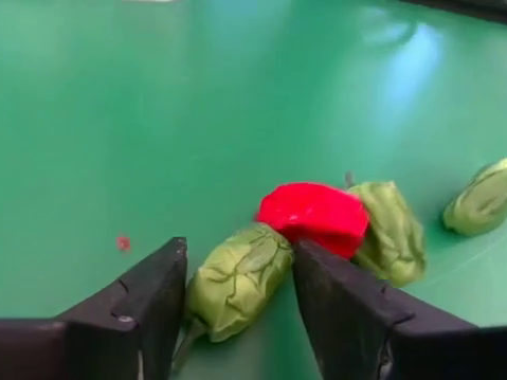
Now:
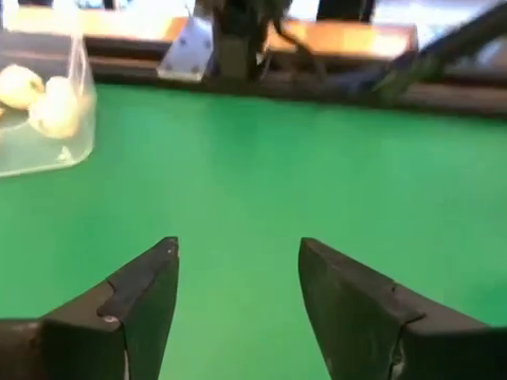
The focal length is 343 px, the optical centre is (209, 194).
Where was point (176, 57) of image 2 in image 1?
out of view
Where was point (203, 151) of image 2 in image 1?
[316, 18]
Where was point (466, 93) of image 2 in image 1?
out of view
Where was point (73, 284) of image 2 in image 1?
[204, 107]
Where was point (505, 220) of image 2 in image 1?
out of view
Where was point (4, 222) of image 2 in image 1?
[76, 37]
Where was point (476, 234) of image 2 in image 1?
out of view
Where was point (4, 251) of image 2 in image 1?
[86, 64]
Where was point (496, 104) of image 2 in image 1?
out of view
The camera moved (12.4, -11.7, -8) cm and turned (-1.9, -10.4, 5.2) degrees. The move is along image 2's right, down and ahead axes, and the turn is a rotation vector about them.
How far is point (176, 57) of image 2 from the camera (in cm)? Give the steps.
Match in image 1: out of view, so can't triangulate
Depth ≈ 38.5 cm
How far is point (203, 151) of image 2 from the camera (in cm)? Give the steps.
Match in image 1: (316, 18)
Lens distortion: small
Corrected for the turn = (316, 18) rotated by (1.9, 10.4, -5.2) degrees = (373, -23)
Disparity in y = -23 - 151 = -174 px
Pixels from centre = -23 - 194 = -217 px
Depth = (focal length * move down - pixels from centre * move ahead) / disparity = (343 * (-11.7) - (-217) * (-8)) / (-174) = (-4013.1 - 1736) / (-174) = -5749.1 / (-174) = 33.0 cm
